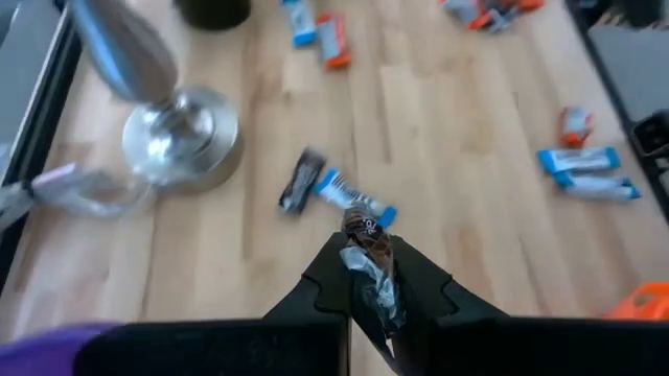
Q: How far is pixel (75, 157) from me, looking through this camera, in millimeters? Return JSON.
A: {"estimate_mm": 388}
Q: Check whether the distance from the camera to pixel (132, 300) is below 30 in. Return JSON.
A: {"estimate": true}
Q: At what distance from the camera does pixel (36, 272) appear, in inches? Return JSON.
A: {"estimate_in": 13.2}
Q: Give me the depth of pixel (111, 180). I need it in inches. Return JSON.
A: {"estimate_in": 14.5}
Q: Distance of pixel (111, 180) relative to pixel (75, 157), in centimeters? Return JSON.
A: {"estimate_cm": 6.5}
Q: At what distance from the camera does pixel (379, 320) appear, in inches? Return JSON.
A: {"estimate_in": 3.3}
